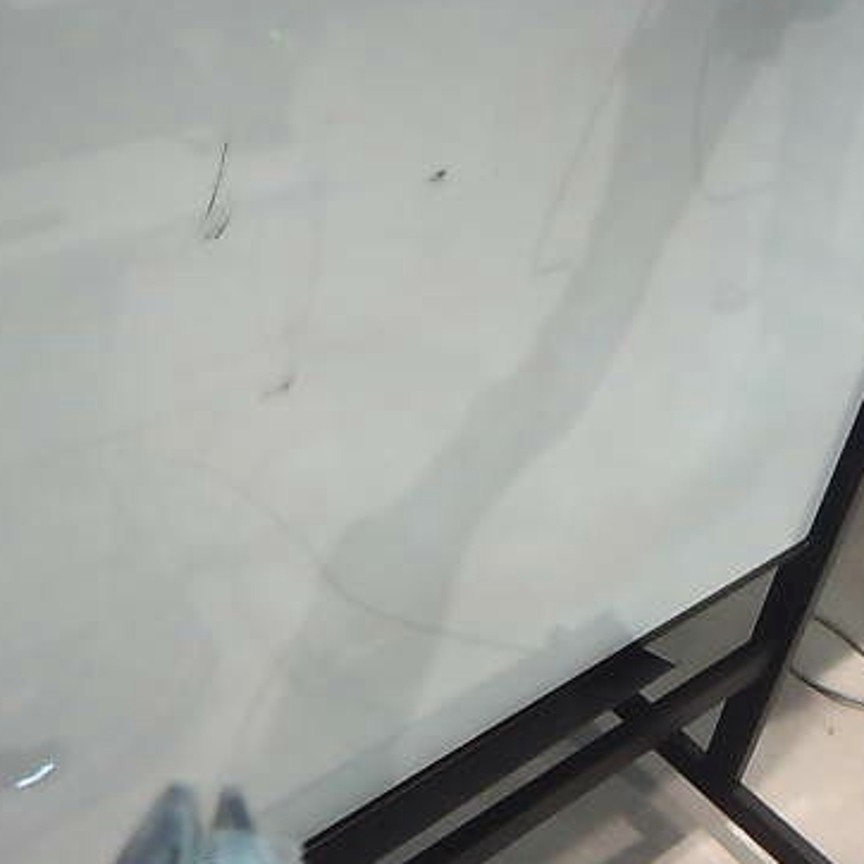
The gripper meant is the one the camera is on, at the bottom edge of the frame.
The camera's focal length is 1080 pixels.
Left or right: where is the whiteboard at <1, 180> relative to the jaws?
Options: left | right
left
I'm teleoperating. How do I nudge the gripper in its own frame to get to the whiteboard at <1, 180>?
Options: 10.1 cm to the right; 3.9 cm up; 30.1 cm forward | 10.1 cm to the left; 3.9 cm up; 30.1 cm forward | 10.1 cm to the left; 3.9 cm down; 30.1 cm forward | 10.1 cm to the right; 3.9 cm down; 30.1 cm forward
10.1 cm to the left; 3.9 cm down; 30.1 cm forward
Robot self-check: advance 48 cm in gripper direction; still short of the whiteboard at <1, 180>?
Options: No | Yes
No
